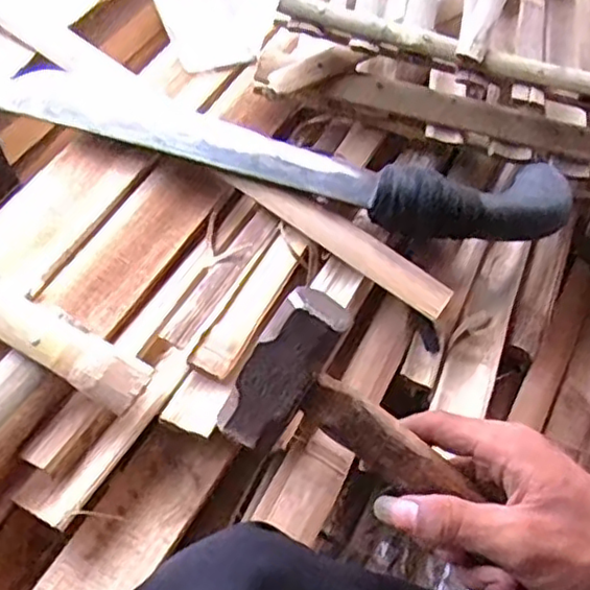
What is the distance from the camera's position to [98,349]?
0.392m

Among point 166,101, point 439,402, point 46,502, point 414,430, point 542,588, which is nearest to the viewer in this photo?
point 542,588

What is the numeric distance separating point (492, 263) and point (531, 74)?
13.3cm

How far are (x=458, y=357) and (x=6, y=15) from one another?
39.7cm

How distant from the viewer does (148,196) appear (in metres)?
0.466

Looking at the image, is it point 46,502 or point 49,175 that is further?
point 49,175

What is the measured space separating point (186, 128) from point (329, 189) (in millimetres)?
106

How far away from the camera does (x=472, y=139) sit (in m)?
0.490

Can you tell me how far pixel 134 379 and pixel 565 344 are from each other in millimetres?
296

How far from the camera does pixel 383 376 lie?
44.0 centimetres

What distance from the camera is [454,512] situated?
282 mm

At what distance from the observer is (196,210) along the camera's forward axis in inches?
18.32

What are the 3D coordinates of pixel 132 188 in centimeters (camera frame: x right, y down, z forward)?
(-10.6, -6.9, 46.7)

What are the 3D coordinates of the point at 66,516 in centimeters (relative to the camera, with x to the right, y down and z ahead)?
(-12.1, 11.8, 37.1)

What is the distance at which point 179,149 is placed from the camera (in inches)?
18.02

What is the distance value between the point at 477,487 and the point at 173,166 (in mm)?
290

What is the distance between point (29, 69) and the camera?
1.617ft

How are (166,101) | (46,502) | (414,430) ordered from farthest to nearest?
(166,101) > (46,502) > (414,430)

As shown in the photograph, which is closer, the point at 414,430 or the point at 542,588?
the point at 542,588

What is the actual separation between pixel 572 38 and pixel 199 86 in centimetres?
28.6

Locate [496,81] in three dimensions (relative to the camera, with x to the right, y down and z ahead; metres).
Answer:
(0.142, -0.150, 0.481)

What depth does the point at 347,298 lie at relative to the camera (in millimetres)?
442

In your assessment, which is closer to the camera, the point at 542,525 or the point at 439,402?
the point at 542,525
